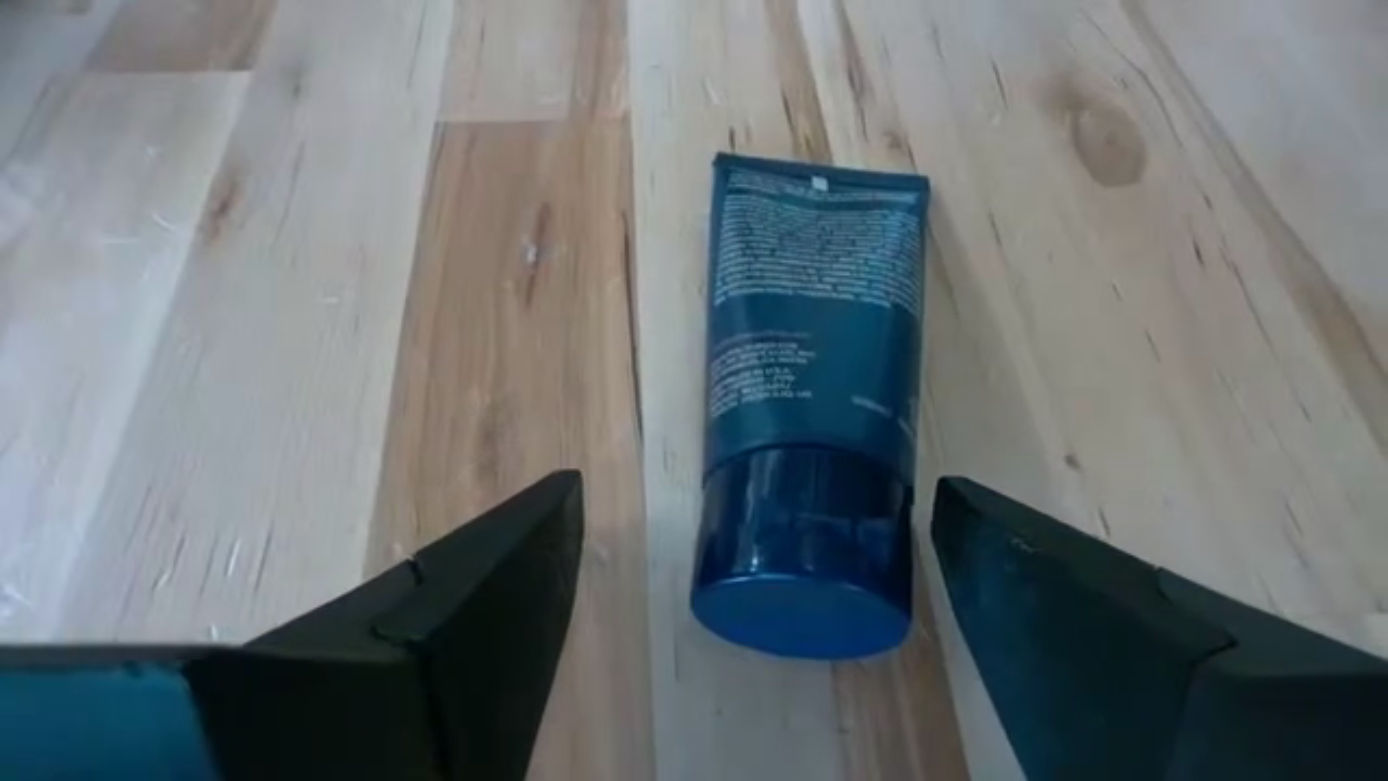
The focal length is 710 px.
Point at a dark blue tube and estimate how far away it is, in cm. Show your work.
Location: (807, 402)
Opposite edges: (706, 403), (916, 414)
Size in the image = √((916 - 706)² + (414 - 403)²) = 210 px
True size ≈ 3.1 cm
Depth = focal length · true size / size in the image = 710 · 3.1 / 210 = 10.5 cm
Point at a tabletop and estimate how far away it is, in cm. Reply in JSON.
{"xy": [259, 326], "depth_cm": 12.9}
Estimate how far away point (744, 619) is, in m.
0.091
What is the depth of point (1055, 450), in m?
0.122
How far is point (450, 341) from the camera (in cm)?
12.9
